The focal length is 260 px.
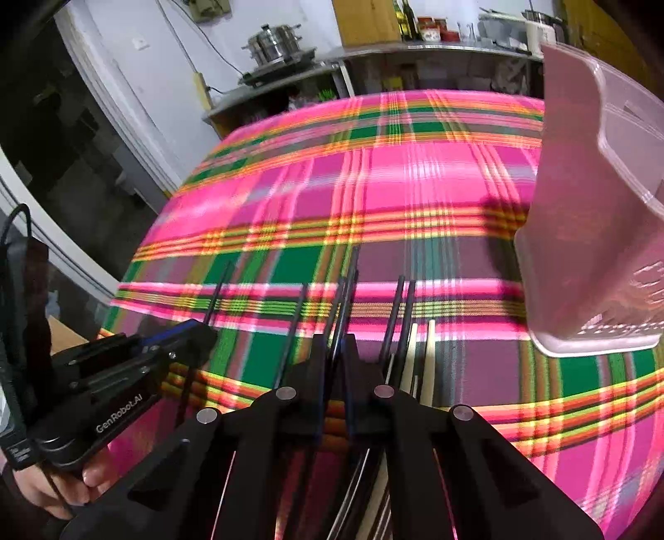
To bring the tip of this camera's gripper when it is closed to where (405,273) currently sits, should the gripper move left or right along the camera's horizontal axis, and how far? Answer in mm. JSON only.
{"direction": "right", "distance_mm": 47}

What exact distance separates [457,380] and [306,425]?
0.290ft

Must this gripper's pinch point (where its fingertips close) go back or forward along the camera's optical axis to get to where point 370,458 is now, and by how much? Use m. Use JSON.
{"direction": "back", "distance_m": 0.022}

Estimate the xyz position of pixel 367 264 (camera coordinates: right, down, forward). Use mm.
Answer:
(25, -10, 174)

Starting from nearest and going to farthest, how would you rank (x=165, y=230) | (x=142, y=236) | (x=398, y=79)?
(x=165, y=230)
(x=398, y=79)
(x=142, y=236)

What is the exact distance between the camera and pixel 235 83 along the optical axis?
1145 millimetres

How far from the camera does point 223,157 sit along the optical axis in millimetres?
393

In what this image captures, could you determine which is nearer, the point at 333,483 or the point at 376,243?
the point at 333,483

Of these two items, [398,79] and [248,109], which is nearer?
[398,79]

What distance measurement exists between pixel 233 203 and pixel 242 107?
1259 millimetres

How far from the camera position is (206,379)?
16.3 centimetres

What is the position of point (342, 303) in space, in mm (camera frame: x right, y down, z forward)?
(7, 16, 162)

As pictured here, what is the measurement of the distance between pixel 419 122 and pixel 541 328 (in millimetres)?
277

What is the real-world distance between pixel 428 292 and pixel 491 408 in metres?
0.080

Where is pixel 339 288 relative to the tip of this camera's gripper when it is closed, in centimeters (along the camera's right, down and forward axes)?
(0.5, -3.0, 4.1)

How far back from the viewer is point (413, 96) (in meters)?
0.335

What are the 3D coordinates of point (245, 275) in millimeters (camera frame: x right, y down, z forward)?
(-71, -3, 206)

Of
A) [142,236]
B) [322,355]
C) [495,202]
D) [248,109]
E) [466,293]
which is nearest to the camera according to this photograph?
[322,355]

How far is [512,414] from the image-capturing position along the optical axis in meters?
0.094

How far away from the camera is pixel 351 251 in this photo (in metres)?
0.185

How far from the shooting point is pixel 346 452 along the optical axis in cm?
11.3

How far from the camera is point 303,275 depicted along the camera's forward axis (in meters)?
0.187

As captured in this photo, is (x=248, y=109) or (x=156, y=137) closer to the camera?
(x=156, y=137)

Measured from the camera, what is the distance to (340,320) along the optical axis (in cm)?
15.5

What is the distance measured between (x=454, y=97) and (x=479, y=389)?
425mm

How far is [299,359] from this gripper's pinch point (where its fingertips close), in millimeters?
34

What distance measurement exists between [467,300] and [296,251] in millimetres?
132
